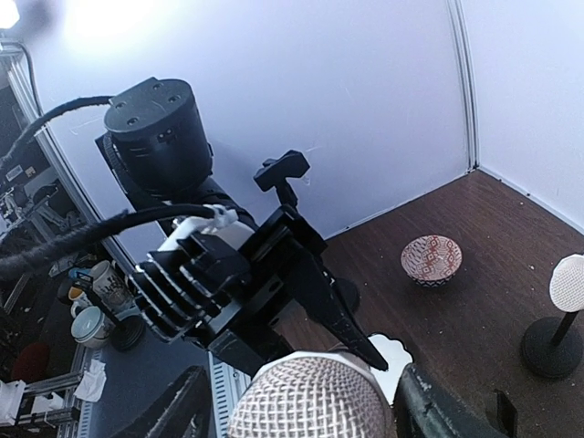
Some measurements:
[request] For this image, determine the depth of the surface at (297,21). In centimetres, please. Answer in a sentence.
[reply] Relative to the camera, the surface at (297,21) sits at a depth of 56 centimeters.
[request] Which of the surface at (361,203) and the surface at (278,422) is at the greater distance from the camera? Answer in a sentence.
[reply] For the surface at (361,203) versus the surface at (278,422), the deeper object is the surface at (361,203).
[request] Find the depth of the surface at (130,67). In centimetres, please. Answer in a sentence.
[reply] The surface at (130,67) sits 51 centimeters from the camera.
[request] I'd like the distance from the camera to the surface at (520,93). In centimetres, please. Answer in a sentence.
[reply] The surface at (520,93) appears at a camera distance of 56 centimeters.
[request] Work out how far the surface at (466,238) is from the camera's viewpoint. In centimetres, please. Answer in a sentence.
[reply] The surface at (466,238) lies at roughly 61 centimeters from the camera.
